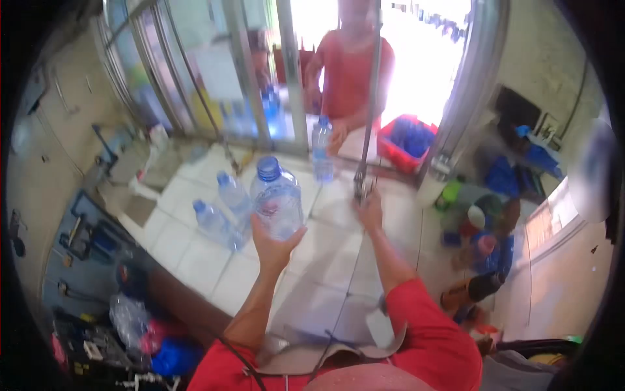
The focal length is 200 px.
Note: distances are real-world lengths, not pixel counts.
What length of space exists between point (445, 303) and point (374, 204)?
0.400 m

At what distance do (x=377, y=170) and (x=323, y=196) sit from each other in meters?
0.261

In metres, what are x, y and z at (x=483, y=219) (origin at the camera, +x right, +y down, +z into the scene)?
(0.602, 0.094, 0.516)

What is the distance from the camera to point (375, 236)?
57.7cm

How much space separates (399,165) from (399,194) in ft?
0.413

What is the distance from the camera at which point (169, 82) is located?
72.1cm

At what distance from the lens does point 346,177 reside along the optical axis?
0.789 meters

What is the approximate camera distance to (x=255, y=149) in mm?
901

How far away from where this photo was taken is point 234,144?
0.945m

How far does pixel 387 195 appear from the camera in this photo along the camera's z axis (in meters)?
0.703

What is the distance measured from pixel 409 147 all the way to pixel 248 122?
714mm

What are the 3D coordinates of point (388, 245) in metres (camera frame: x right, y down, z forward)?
(0.220, 0.157, 0.548)

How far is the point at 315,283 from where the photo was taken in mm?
540

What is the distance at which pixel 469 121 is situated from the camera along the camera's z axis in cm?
41.8

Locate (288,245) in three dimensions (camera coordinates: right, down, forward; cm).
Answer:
(-4.6, 9.9, 36.2)

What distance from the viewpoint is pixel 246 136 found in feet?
2.914

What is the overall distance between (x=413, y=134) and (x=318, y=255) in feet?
2.059

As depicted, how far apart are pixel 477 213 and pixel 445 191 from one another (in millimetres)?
151
